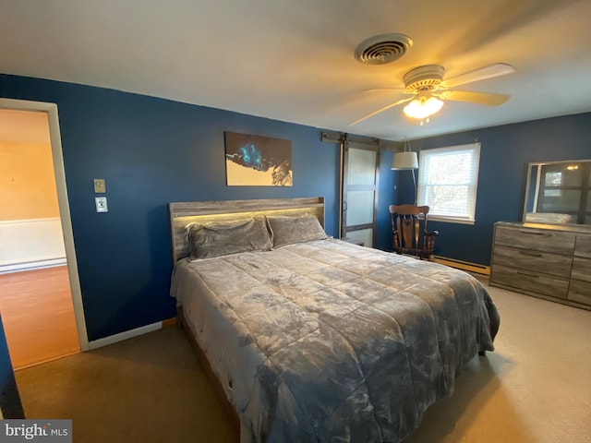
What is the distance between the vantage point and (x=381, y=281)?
167 centimetres

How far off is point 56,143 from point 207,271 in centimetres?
155

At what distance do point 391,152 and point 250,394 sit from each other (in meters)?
4.44

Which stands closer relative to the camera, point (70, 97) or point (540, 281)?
point (70, 97)

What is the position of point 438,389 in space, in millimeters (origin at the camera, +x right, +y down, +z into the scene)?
(797, 937, 1339)

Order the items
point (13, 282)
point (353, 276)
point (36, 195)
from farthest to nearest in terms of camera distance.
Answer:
point (36, 195), point (13, 282), point (353, 276)

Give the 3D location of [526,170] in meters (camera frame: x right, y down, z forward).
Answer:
(3.06, -0.68, 3.17)

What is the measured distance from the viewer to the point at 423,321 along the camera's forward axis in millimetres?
1305

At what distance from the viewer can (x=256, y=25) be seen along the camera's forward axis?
1.26 m

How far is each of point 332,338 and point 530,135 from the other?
391cm

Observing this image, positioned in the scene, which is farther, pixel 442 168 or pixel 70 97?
pixel 442 168

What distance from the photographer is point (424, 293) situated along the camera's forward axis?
4.83 feet

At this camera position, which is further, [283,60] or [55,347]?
[55,347]

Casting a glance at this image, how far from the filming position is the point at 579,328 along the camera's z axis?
2.27m

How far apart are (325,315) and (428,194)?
3888 mm

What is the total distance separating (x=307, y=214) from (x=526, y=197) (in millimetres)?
2923

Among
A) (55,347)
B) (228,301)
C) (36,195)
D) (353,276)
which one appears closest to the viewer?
(228,301)

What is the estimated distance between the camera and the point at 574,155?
2834 mm

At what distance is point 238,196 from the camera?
284 centimetres

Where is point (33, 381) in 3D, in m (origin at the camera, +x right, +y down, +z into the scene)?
(-1.90, 1.16, 1.74)

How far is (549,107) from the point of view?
2.59 meters

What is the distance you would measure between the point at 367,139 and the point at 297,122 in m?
1.44

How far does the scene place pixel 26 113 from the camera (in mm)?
2537
